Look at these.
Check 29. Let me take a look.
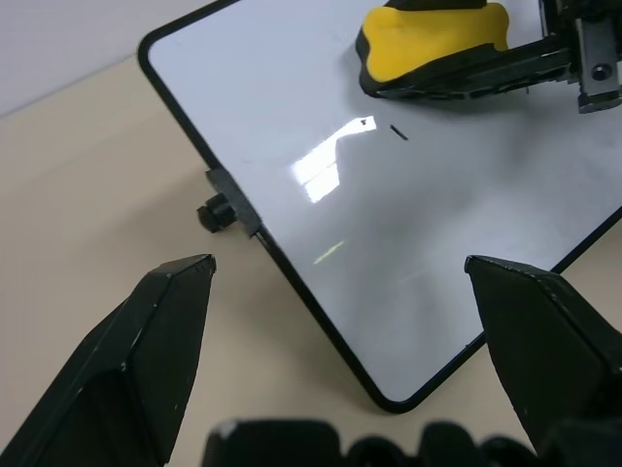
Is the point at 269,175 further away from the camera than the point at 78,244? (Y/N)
N
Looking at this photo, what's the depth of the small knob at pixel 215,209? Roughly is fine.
It's 146 mm away.
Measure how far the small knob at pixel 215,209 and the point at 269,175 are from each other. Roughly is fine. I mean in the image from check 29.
Just about 28 mm.
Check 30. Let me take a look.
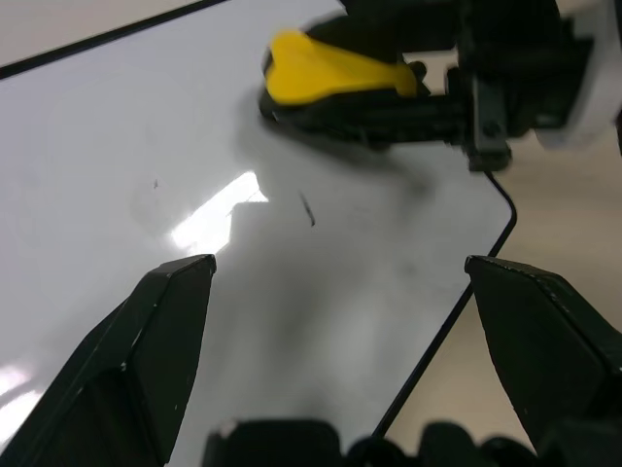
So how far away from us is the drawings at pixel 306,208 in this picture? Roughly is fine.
Around 174 mm.
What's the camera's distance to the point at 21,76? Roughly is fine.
The point at 21,76 sits about 140 mm away.
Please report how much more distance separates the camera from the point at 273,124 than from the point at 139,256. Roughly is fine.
43 mm more distance.
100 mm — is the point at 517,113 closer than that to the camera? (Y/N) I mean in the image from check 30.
N
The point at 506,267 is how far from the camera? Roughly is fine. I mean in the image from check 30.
Maybe 87 mm.
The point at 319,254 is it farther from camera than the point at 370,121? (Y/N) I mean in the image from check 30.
Y
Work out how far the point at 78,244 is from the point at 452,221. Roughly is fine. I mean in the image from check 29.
My estimate is 210 mm.
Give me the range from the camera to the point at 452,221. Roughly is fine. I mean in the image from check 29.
The camera is 174 mm from the point at 452,221.
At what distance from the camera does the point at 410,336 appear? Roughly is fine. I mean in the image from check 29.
I'd estimate 162 mm.
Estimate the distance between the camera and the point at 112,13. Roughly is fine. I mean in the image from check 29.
Depth: 268 mm.
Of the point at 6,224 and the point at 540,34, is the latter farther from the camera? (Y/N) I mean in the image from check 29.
N
